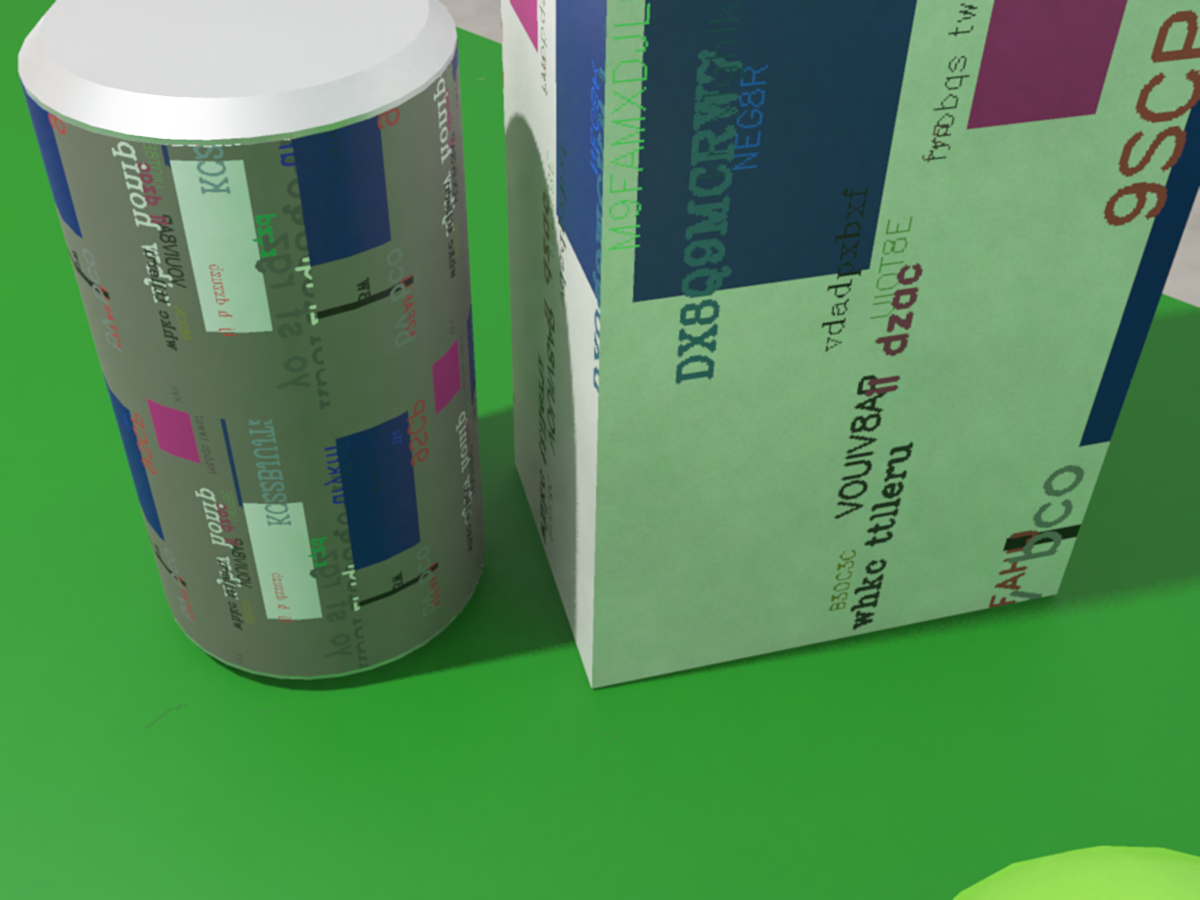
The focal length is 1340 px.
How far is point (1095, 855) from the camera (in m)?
0.170
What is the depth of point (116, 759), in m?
0.247
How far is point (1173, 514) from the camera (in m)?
0.302
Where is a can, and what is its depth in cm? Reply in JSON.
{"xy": [277, 308], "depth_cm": 20.1}
